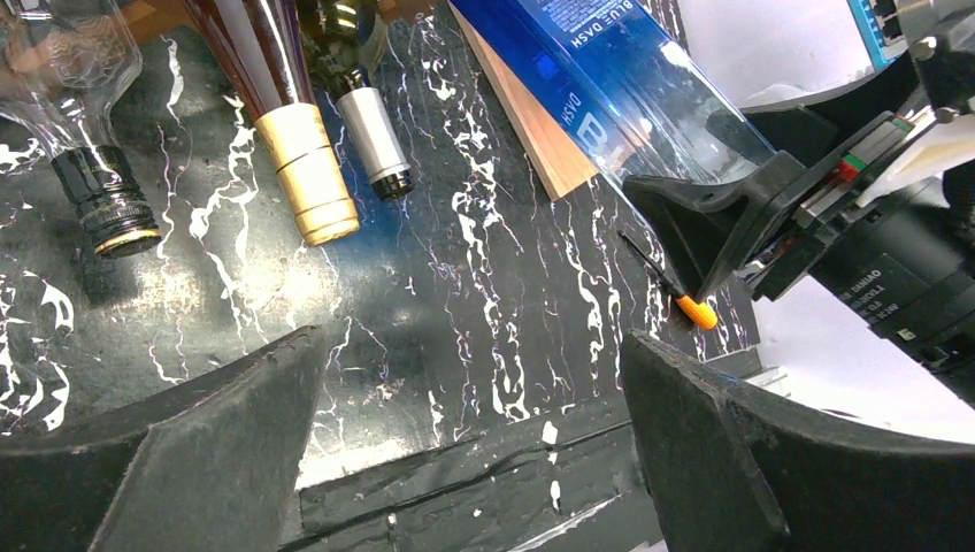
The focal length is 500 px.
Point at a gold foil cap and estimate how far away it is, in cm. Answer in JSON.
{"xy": [289, 127], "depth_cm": 22.4}
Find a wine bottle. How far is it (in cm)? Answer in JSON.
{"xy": [69, 52], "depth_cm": 22.5}
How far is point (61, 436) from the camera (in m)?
0.071
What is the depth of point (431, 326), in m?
0.417
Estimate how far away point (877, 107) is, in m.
0.207
